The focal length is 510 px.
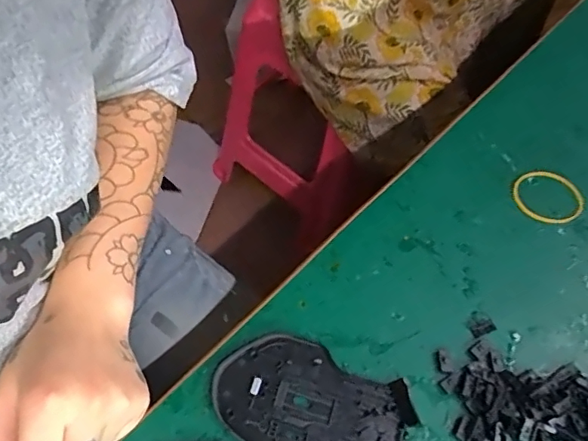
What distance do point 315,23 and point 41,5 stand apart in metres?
0.552

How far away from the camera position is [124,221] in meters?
0.340

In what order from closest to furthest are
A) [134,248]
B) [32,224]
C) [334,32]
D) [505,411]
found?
[32,224]
[505,411]
[134,248]
[334,32]

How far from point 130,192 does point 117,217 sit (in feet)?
0.079

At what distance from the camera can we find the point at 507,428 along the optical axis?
295mm

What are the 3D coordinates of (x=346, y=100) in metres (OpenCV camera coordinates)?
(0.072, -0.168, 0.761)

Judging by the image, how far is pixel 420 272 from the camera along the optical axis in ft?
1.171

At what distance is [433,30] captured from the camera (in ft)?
2.502

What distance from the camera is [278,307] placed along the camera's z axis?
32.9 centimetres

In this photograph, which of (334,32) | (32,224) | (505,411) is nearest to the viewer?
(32,224)

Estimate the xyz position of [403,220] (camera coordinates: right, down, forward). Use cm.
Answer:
(7.8, 0.2, 38.1)

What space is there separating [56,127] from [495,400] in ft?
0.925

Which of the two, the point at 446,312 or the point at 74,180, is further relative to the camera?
the point at 446,312

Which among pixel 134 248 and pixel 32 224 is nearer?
pixel 32 224

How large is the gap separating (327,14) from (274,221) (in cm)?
52.7

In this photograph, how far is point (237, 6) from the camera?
1395 millimetres

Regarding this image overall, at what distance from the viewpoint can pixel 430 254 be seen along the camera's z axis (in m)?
0.365

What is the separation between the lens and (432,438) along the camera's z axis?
295 millimetres

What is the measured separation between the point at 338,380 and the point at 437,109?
53.8 cm

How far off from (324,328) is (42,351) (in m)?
0.171

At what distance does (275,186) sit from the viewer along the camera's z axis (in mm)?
1128

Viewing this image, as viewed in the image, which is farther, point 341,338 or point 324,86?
point 324,86

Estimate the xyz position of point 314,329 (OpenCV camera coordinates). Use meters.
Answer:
(0.013, 0.071, 0.324)
